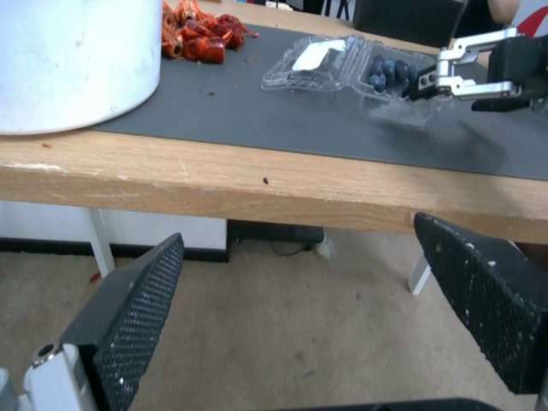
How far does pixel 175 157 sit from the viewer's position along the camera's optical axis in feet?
0.703

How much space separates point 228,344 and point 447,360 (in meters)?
0.802

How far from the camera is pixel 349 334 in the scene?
102.3cm

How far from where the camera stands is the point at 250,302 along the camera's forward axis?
3.456 feet

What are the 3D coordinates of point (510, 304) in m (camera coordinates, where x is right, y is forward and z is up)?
(0.061, 0.071, -0.018)

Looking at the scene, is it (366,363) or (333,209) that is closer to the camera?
(333,209)

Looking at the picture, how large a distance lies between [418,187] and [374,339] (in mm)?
912

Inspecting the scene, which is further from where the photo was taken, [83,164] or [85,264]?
[85,264]

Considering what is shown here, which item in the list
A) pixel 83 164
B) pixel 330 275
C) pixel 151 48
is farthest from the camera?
pixel 330 275

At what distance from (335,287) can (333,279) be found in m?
0.032

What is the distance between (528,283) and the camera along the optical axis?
73mm

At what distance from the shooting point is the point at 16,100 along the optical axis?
186 millimetres

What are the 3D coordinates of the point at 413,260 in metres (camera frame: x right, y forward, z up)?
(0.671, 1.331, -0.183)

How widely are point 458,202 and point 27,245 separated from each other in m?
1.369

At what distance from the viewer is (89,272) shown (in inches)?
40.87

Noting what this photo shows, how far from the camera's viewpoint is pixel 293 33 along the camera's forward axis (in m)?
0.548

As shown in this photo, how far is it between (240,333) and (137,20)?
87.0 cm

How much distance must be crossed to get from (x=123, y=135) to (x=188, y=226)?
88.6 cm

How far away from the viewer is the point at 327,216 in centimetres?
21.3

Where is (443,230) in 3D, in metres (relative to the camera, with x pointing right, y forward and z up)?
(0.061, 0.099, -0.005)

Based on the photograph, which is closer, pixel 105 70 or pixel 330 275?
pixel 105 70

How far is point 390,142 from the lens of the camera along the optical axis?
0.915 feet

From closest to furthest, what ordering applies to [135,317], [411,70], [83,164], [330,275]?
[135,317] < [83,164] < [411,70] < [330,275]
